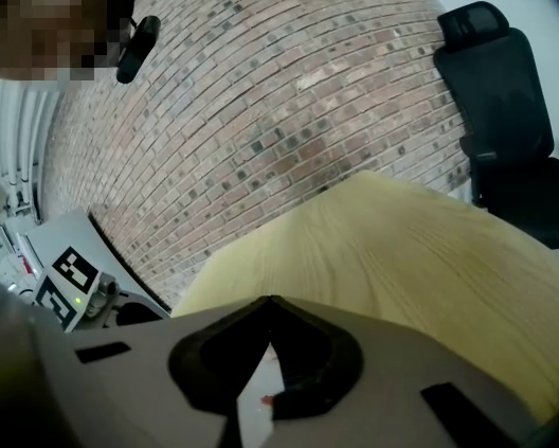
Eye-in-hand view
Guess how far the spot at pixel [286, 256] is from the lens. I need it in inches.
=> Approx. 11.7 inches
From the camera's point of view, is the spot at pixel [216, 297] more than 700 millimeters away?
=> No
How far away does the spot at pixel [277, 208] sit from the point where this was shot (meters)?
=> Approx. 0.711 meters
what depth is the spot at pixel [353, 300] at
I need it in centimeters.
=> Approx. 15.1 centimeters
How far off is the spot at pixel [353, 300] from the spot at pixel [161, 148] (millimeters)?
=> Approx. 900 millimeters
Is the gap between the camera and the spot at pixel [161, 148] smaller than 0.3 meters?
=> No
